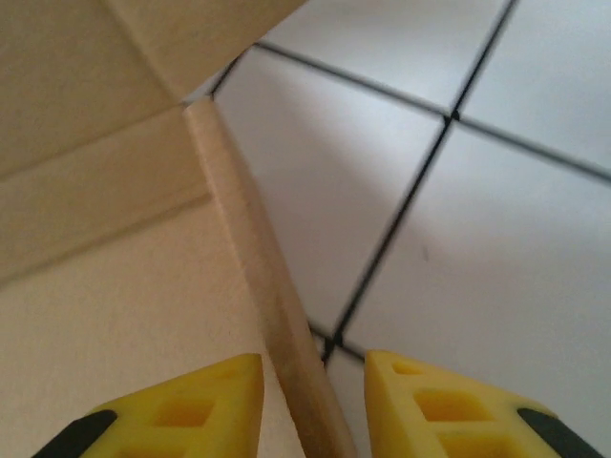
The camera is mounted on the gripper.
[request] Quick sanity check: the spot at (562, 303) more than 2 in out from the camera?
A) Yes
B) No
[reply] A
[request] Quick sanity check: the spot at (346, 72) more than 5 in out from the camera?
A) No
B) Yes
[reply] B
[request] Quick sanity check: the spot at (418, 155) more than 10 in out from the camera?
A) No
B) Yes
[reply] A
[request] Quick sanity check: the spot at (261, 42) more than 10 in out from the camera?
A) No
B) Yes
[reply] A
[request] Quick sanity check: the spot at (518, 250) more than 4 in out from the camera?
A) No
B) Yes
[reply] B
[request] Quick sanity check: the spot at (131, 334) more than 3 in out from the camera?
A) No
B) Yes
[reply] B
